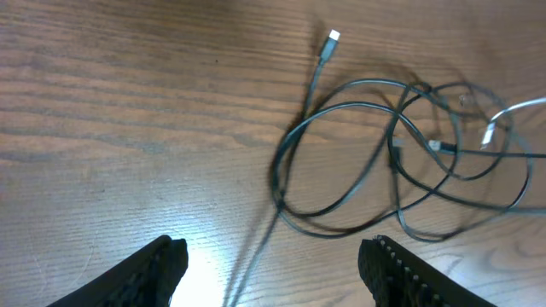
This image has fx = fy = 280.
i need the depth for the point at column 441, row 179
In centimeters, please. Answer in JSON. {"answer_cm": 36.7}
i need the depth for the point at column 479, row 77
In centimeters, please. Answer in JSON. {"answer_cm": 38.0}
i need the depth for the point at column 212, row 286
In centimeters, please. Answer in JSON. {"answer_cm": 26.3}
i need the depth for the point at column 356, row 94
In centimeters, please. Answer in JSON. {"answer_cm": 30.7}
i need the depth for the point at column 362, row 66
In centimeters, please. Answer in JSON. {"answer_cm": 30.7}
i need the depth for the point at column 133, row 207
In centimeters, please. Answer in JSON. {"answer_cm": 23.3}
